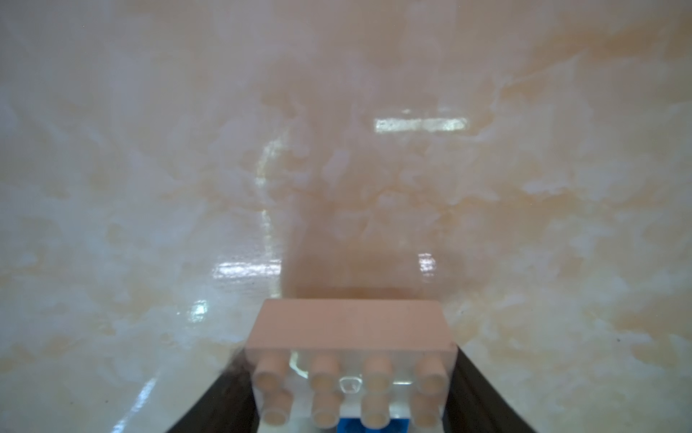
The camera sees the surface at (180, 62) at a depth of 3.1 inches.
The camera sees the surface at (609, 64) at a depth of 3.2 inches.
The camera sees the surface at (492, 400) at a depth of 2.6 inches.
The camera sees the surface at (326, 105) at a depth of 3.3 inches.
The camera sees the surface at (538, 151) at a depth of 3.5 inches.
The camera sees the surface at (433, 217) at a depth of 3.8 inches.
